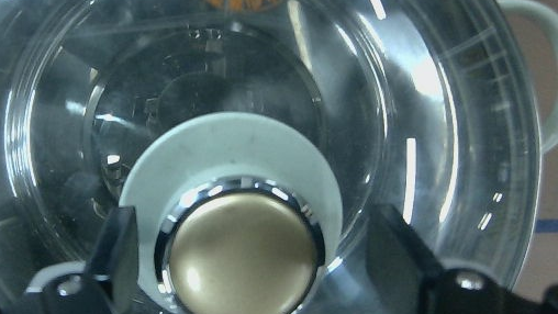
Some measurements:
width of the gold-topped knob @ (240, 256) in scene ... 1.5 in.
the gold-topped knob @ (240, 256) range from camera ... 5.1 in.
